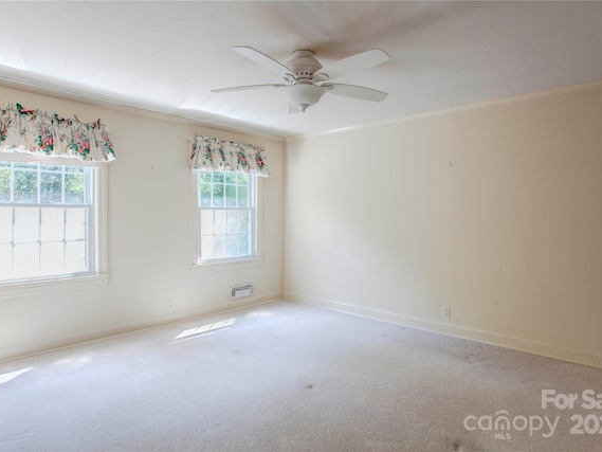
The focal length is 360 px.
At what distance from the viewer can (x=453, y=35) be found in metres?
2.26

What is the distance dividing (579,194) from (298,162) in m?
3.43

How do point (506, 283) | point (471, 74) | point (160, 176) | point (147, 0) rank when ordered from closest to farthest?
point (147, 0)
point (471, 74)
point (506, 283)
point (160, 176)

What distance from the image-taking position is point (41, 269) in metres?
3.50

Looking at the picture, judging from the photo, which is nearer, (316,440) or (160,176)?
(316,440)

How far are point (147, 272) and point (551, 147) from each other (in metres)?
4.31

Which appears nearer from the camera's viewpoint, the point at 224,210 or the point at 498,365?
the point at 498,365

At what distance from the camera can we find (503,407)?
245cm

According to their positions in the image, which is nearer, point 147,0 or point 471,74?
point 147,0

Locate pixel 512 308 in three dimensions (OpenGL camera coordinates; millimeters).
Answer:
(2087, -813, -3498)

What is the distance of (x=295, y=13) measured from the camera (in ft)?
6.68

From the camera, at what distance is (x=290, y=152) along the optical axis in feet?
18.0

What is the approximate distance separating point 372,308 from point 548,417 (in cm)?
235

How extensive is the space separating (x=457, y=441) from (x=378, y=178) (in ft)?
9.97

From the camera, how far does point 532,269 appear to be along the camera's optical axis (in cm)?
338

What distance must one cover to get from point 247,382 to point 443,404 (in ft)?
4.79

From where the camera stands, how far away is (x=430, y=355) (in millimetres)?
3350

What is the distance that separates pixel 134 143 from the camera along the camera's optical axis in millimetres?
3997

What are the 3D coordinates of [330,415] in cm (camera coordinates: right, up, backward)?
(20, -125, -238)

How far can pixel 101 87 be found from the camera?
3.31 m

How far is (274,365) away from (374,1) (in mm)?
2776

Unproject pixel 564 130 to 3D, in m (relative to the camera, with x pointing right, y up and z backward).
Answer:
(2.36, 0.85, -3.17)

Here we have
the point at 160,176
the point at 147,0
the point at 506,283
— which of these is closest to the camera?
the point at 147,0
